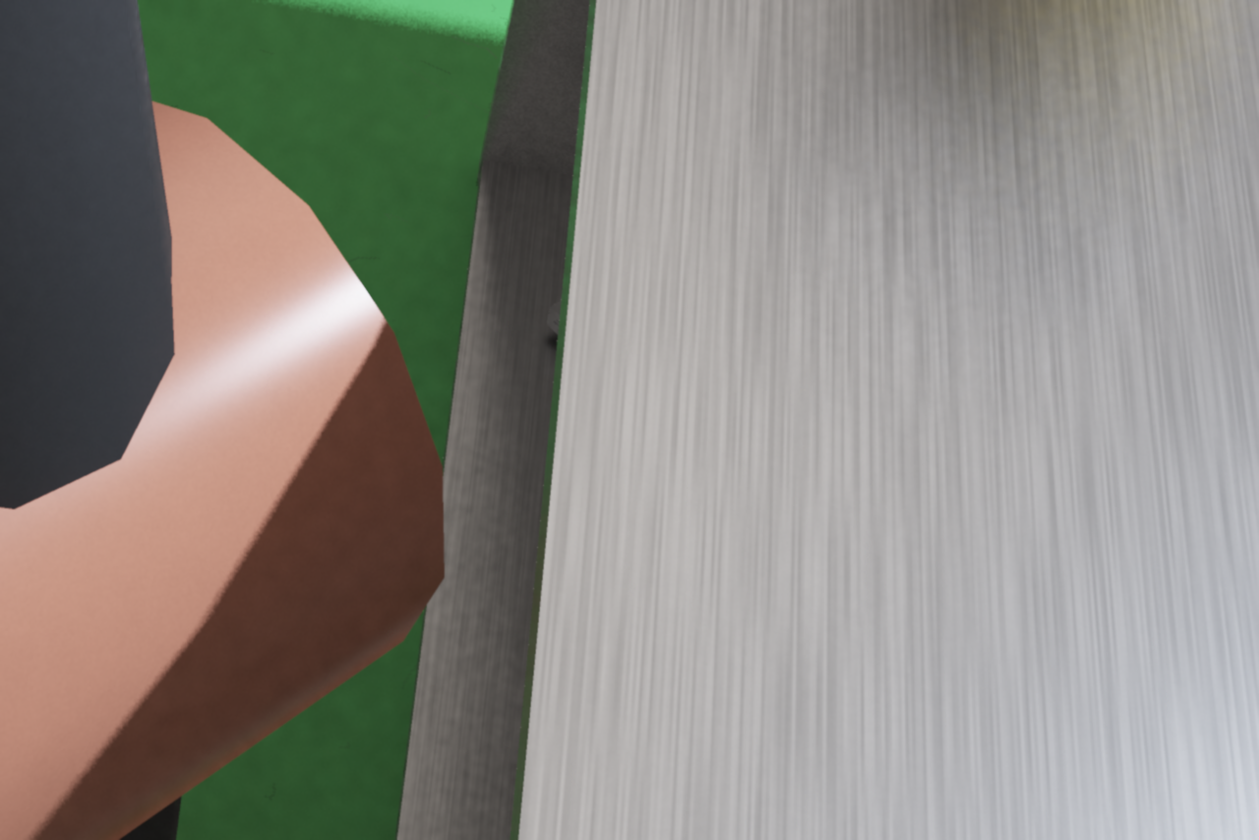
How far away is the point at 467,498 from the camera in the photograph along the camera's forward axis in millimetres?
693

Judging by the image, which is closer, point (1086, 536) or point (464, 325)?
point (1086, 536)

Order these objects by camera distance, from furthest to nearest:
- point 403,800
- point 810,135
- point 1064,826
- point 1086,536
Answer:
point 403,800 → point 810,135 → point 1086,536 → point 1064,826

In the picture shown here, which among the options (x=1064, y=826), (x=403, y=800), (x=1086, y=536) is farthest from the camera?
(x=403, y=800)

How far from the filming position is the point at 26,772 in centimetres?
38.4

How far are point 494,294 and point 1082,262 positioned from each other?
1.105 ft

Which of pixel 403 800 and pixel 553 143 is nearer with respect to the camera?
pixel 403 800

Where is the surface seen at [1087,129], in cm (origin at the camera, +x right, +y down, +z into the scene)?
(7.0, -4.4, 43.9)

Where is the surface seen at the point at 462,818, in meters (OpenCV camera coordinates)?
(-0.037, 0.088, 0.632)

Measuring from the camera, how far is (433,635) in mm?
664

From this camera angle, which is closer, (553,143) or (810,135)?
(810,135)

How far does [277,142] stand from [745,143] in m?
0.373

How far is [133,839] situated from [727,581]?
0.130 m

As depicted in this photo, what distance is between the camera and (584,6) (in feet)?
2.401

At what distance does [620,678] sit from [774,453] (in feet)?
0.148

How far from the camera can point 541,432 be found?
71.2 cm

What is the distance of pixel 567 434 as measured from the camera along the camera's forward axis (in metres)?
0.378

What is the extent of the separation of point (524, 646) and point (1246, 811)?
32.5 cm

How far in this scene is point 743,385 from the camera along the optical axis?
390mm

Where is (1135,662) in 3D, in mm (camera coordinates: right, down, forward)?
(65, 31, 370)

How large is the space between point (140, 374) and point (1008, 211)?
129mm

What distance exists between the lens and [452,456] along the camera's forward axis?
701 mm

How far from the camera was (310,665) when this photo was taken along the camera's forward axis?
0.424 metres
